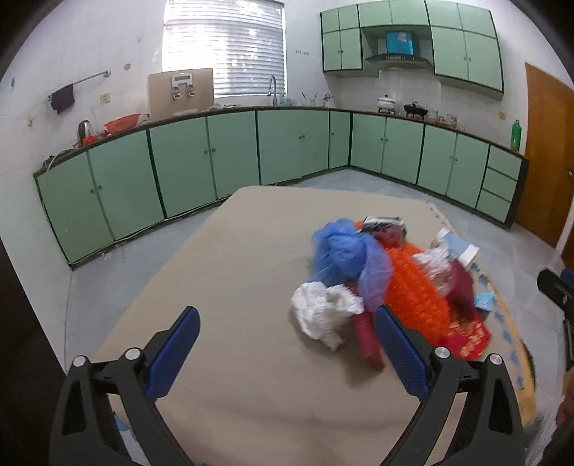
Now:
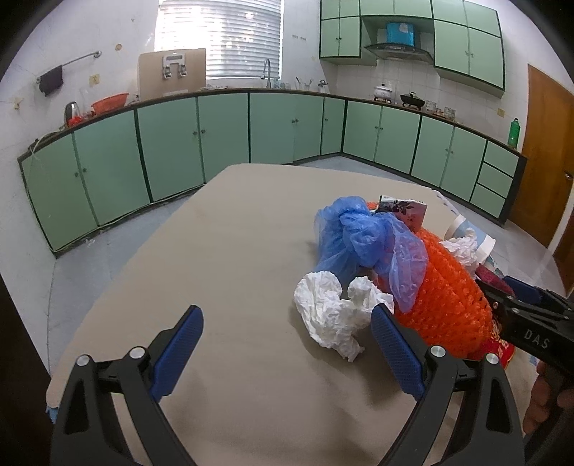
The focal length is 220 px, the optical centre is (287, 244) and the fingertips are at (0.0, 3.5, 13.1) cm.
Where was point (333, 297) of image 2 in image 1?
[322, 301]
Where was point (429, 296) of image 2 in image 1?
[395, 299]
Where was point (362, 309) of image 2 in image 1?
[338, 309]
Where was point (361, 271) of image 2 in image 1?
[345, 280]
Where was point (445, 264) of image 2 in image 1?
[409, 273]
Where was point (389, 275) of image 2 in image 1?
[359, 283]
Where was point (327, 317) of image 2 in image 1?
[314, 315]
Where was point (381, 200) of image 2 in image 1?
[364, 222]
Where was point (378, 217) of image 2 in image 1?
[358, 237]
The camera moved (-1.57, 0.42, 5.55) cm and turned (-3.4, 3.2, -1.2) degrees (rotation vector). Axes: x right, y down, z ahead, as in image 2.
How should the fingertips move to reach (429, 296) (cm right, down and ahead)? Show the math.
Same point in image 1: (395, 299)
Lens distortion: too large to triangulate
Depth ≈ 13.4 cm
Right of the camera ≈ 10.4 cm
Down from the camera ≈ 3.8 cm
Offset = (right, down, depth) - fingertips = (10.4, 3.8, 13.4) - (0.0, 3.5, 13.1) = (10.4, 0.3, 0.3) cm
Between the fingers? no
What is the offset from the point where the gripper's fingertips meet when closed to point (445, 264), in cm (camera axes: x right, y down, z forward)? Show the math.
Same point in image 1: (409, 273)
Lens distortion: too large to triangulate
Depth ≈ 13.6 cm
Right of the camera ≈ 12.0 cm
Down from the camera ≈ 1.5 cm
Offset = (right, down, depth) - fingertips = (12.0, 1.5, 13.6) - (0.0, 3.5, 13.1) = (12.0, -2.0, 0.5) cm
Between the fingers? no
